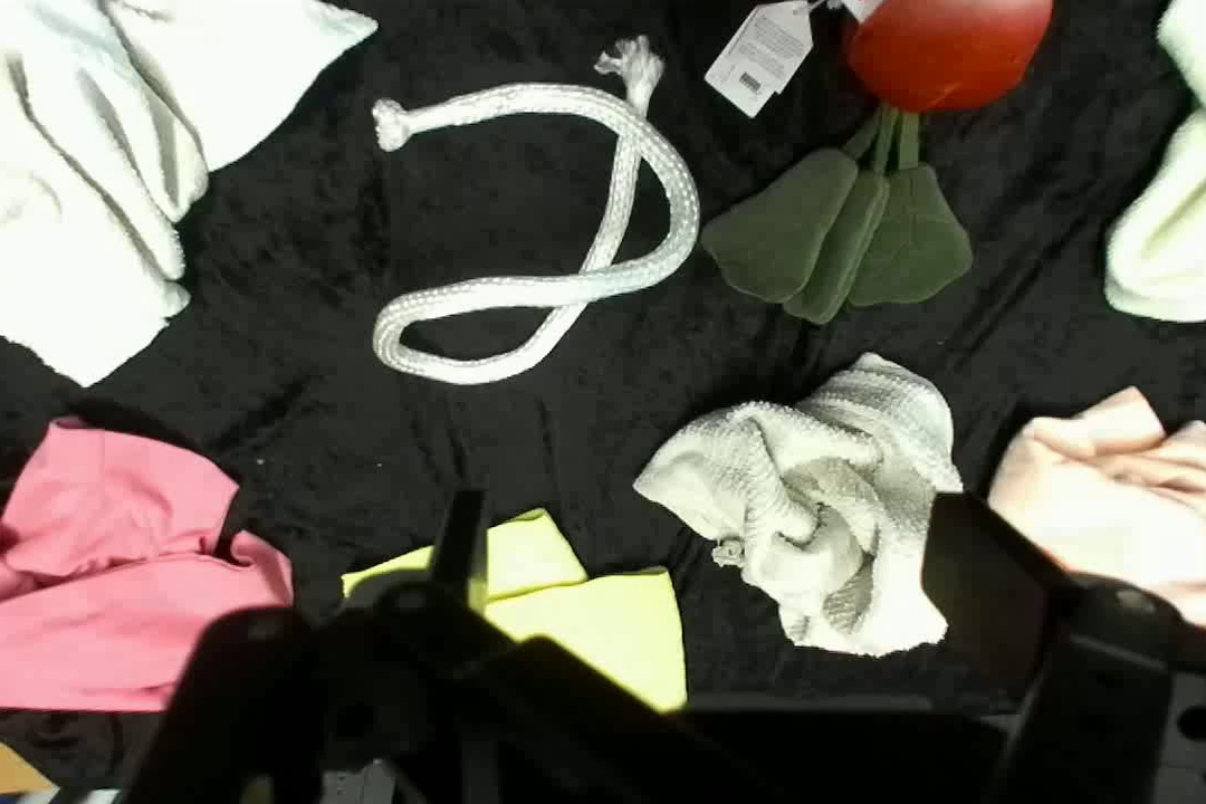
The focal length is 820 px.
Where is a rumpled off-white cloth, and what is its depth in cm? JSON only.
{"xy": [821, 503], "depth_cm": 46.1}
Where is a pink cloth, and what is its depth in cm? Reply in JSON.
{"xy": [104, 603], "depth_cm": 52.7}
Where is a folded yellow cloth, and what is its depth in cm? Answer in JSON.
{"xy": [619, 637], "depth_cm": 56.6}
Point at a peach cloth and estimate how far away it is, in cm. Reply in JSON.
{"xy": [1110, 515], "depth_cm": 47.4}
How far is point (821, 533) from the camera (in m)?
0.45
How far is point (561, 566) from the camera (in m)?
0.54
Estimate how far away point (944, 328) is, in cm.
46.4
